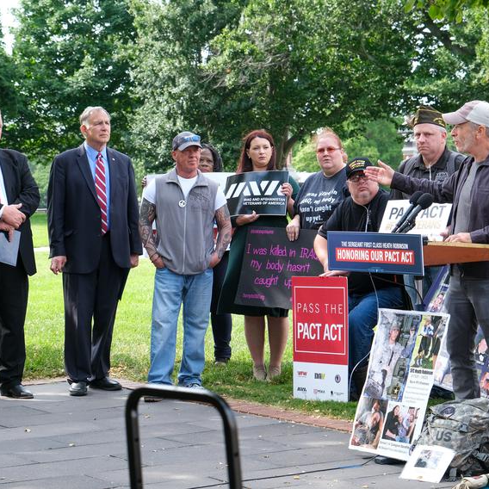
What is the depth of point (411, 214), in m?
6.322
